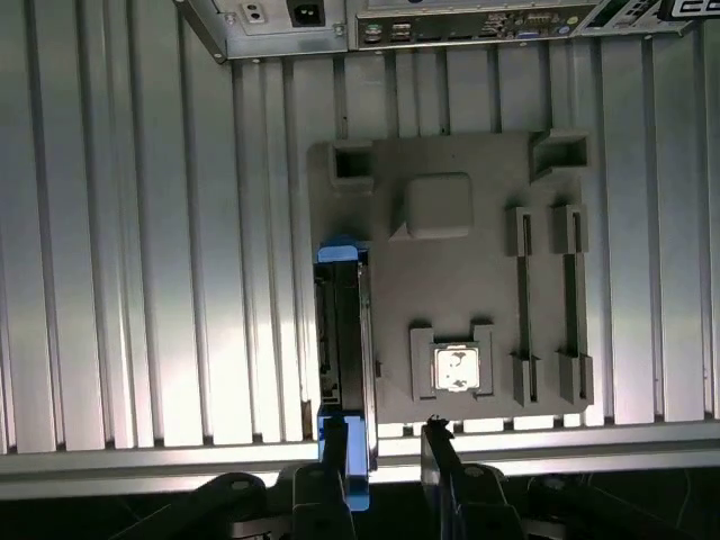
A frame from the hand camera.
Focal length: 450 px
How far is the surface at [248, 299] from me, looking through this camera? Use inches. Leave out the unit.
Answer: 13.7
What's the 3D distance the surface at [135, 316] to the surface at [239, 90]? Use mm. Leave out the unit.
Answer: 194
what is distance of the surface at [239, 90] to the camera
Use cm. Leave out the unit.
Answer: 34.3
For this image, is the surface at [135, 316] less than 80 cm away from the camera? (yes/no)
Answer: Yes.
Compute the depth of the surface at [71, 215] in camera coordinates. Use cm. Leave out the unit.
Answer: 34.6
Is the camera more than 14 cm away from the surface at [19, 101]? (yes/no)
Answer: Yes.
